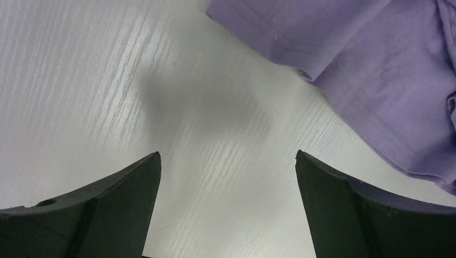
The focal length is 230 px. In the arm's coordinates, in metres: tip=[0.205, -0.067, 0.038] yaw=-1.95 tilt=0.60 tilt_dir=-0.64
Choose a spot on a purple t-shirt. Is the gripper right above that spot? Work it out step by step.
Purple t-shirt: pixel (369, 48)
Spot straight below the gripper: (222, 142)
Gap right in the image: about 0.110 m
Gap up in the image: about 0.069 m
Image right, in the arm's axes = (cos(yaw), sin(yaw)) = (cos(-1.95), sin(-1.95)) = (-0.370, -0.929)
Image up, in the arm's axes = (-sin(yaw), cos(yaw)) = (0.929, -0.370)
Move = gap right * image right + gap up * image up = 0.110 * (-0.370, -0.929) + 0.069 * (0.929, -0.370) = (0.023, -0.128) m
New position = tip + move = (0.205, -0.067) + (0.023, -0.128) = (0.228, -0.195) m
Distance to move = sqrt(0.023^2 + (-0.128)^2) = 0.130 m
Lined up (within 0.02 m)? 0.130 >= 0.02, so no
